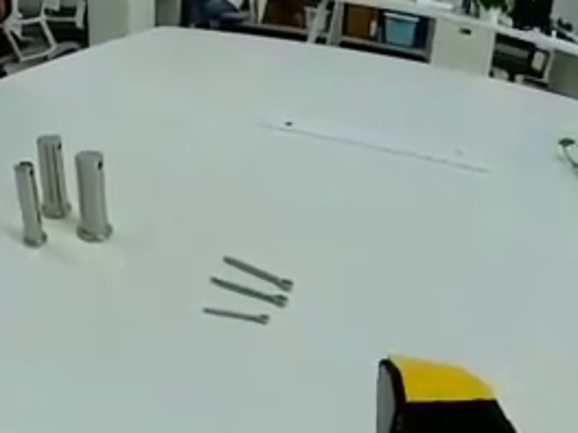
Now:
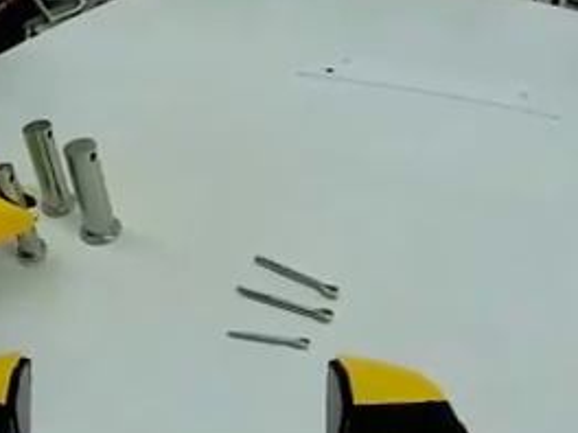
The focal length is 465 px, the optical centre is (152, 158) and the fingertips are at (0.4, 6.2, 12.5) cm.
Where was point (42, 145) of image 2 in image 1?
[52, 155]
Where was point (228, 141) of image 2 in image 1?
[201, 172]
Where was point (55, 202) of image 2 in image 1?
[55, 207]
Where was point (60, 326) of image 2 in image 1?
[59, 308]
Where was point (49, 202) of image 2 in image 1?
[49, 206]
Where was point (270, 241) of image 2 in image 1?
[236, 247]
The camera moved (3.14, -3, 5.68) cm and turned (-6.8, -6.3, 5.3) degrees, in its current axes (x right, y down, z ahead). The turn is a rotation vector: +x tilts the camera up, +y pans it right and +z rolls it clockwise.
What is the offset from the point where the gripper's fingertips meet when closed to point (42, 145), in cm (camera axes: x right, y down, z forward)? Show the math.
Match in image 1: (52, 155)
Lens distortion: small
Without the rotation = (52, 155) rotated by (6.8, 6.3, -5.3) degrees = (102, 107)
Disparity in x = 102 − 42 = 60 px
Pixels from centre = 102 − 152 = -50 px
Depth = (focal length × move right − pixels from centre × move ahead) / disparity = (465 × 3.14 − (-50) × 5.68) / 60 = (1460.1 − (-284)) / 60 = 1744.1 / 60 = 29.1 cm
Right of the camera = (x − centre x) × depth / focal length = (42 − 152) × 29.1 / 465 = -6.9 cm
Down from the camera = (y − centre y) × depth / focal length = (145 − 158) × 29.1 / 465 = -0.8 cm
Offset = (right, down, depth) − fingertips = (-6.9, -0.8, 29.1) − (0.4, 6.2, 12.5) = (-7.3, -7.0, 16.6) cm
Is that point where the fingertips would close? no
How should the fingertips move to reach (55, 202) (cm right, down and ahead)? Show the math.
Match in image 1: (55, 207)
Lens distortion: small
Without the rotation = (55, 207) rotated by (6.8, 6.3, -5.3) degrees = (110, 158)
Disparity in x = 110 − 55 = 55 px
Pixels from centre = 110 − 152 = -42 px
Depth = (focal length × move right − pixels from centre × move ahead) / disparity = (465 × 3.14 − (-42) × 5.68) / 55 = (1460.1 − (-238.56)) / 55 = 1698.66 / 55 = 30.9 cm
Right of the camera = (x − centre x) × depth / focal length = (55 − 152) × 30.9 / 465 = -6.4 cm
Down from the camera = (y − centre y) × depth / focal length = (202 − 158) × 30.9 / 465 = 2.9 cm
Offset = (right, down, depth) − fingertips = (-6.4, 2.9, 30.9) − (0.4, 6.2, 12.5) = (-6.8, -3.3, 18.4) cm
Is that point where the fingertips would close? no
